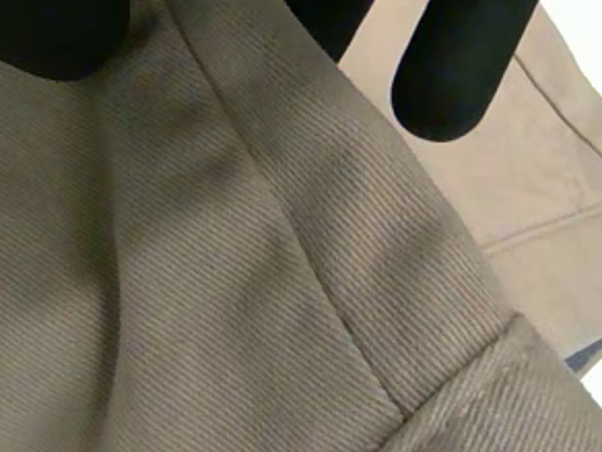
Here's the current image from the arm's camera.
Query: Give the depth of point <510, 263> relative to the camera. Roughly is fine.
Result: I'd estimate 30 centimetres.
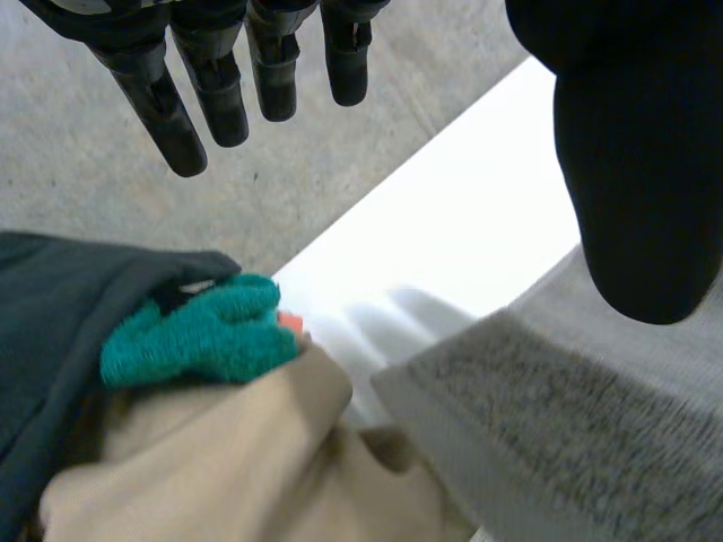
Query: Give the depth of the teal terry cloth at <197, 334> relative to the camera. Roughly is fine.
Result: I'd estimate 19 centimetres.
